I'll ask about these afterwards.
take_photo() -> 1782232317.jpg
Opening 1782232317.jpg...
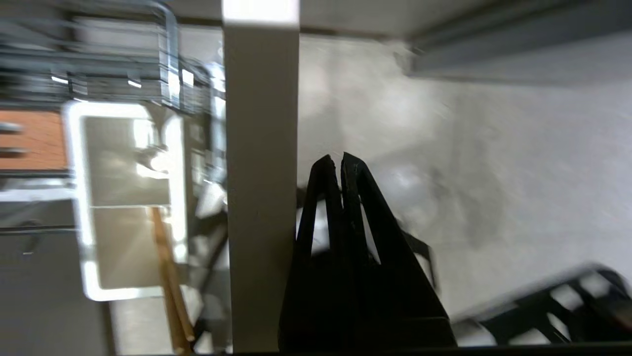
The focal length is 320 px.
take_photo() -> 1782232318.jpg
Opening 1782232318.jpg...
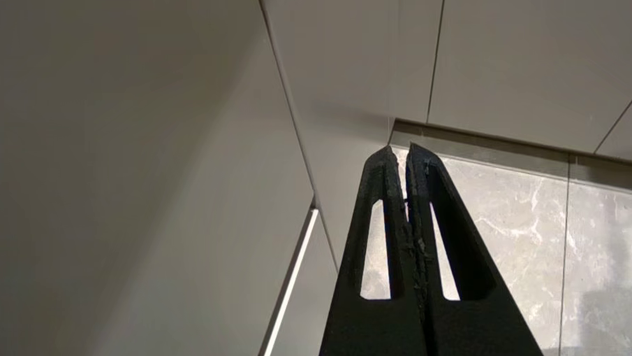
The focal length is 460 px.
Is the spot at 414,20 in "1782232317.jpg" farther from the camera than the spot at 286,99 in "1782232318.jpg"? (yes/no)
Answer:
yes
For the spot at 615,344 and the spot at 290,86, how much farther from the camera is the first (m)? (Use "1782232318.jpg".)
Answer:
0.437 m
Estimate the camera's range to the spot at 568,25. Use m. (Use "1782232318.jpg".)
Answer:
0.606 m
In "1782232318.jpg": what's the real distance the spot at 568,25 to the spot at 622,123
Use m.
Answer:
0.246 m
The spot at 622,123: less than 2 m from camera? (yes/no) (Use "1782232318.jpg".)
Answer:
yes
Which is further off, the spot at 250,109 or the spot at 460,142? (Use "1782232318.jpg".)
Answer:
the spot at 460,142
